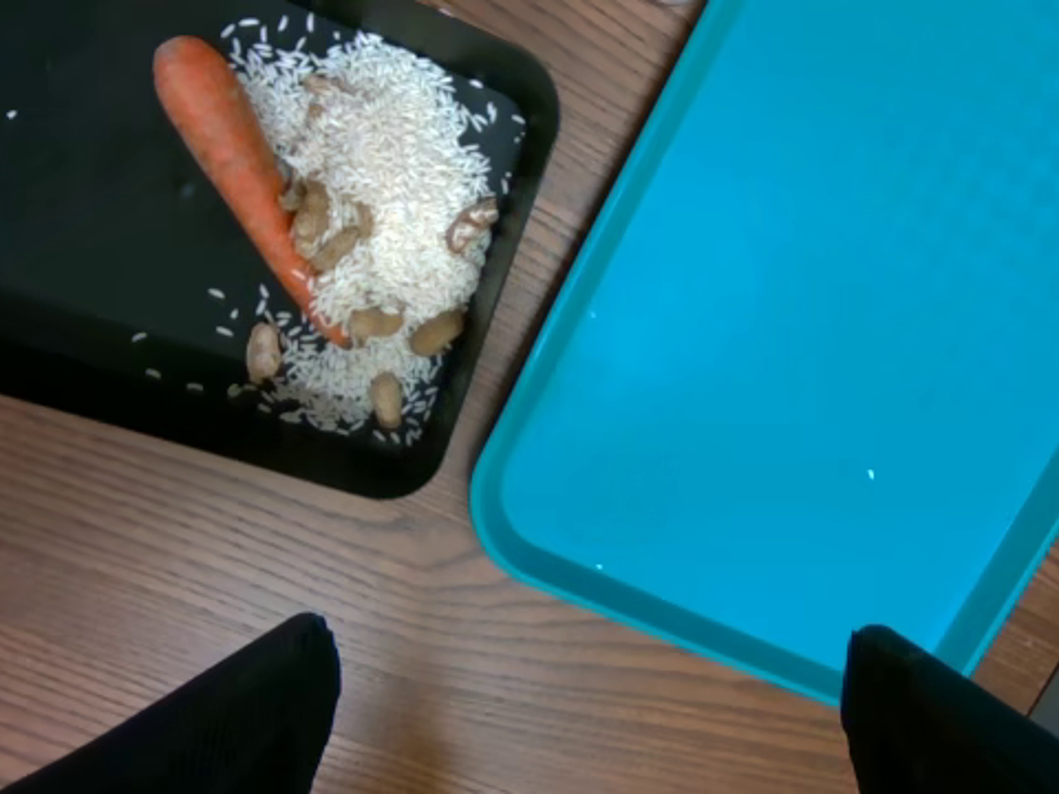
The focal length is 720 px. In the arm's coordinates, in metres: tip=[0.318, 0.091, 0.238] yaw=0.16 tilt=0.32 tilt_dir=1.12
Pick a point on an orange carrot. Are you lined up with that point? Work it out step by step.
Orange carrot: at (197, 84)
Spot straight below the gripper: (491, 368)
Error right in the image ≈ -0.108 m
Error up in the image ≈ 0.112 m
Image right, in the arm's axes = (cos(yaw), sin(yaw)) = (cos(0.16), sin(0.16)) = (0.987, 0.159)
Image up, in the arm's axes = (-sin(yaw), cos(yaw)) = (-0.159, 0.987)
Move = error right * image right + error up * image up = -0.108 * (0.987, 0.159) + 0.112 * (-0.159, 0.987) = (-0.124, 0.093) m
New position = tip + move = (0.318, 0.091) + (-0.124, 0.093) = (0.194, 0.184) m
Distance to move = sqrt((-0.124)^2 + 0.093^2) = 0.155 m
Lined up (within 0.02 m)? 0.155 >= 0.02, so no
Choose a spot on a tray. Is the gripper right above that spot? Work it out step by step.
Tray: at (940, 190)
Spot straight below the gripper: (491, 368)
Error right in the image ≈ 0.217 m
Error up in the image ≈ 0.085 m
Image right, in the arm's axes = (cos(yaw), sin(yaw)) = (cos(0.16), sin(0.16)) = (0.987, 0.159)
Image up, in the arm's axes = (-sin(yaw), cos(yaw)) = (-0.159, 0.987)
Move = error right * image right + error up * image up = 0.217 * (0.987, 0.159) + 0.085 * (-0.159, 0.987) = (0.201, 0.118) m
New position = tip + move = (0.318, 0.091) + (0.201, 0.118) = (0.519, 0.209) m
Distance to move = sqrt(0.201^2 + 0.118^2) = 0.233 m
Lined up (within 0.02 m)? 0.233 >= 0.02, so no
